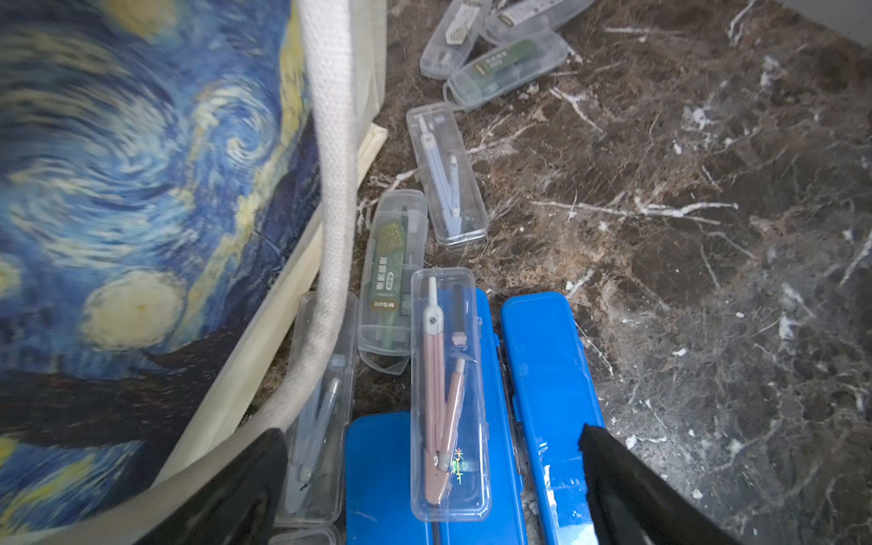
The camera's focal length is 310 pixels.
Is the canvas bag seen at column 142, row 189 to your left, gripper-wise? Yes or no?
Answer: Yes.
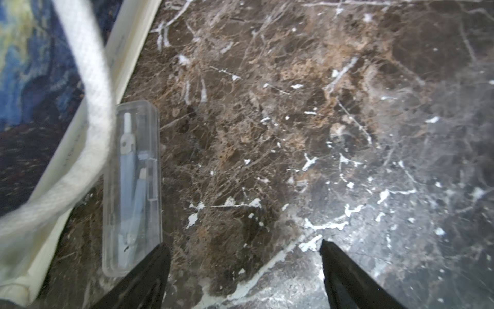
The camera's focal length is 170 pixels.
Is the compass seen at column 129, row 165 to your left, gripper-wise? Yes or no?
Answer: Yes.
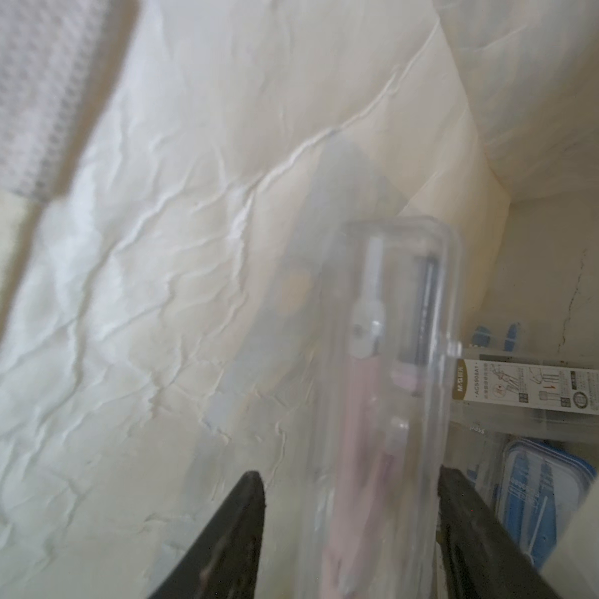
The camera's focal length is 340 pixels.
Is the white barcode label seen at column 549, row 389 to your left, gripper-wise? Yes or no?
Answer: No.
